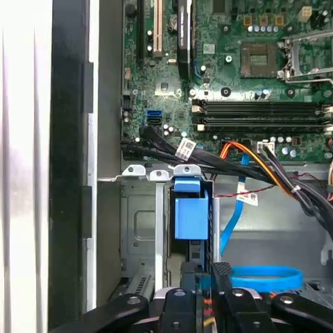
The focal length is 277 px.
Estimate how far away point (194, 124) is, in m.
0.31
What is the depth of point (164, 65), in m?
0.32
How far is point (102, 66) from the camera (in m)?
0.24
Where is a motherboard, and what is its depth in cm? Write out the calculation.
Pixel: (243, 76)
Endpoints: (123, 79), (330, 81)
Apparent size = sqrt((330 - 123)**2 + (81 - 79)**2) = 207 px
True size ~ 24.0 cm
Depth = focal length * true size / apparent size = 277 * 24.0 / 207 = 32.1 cm
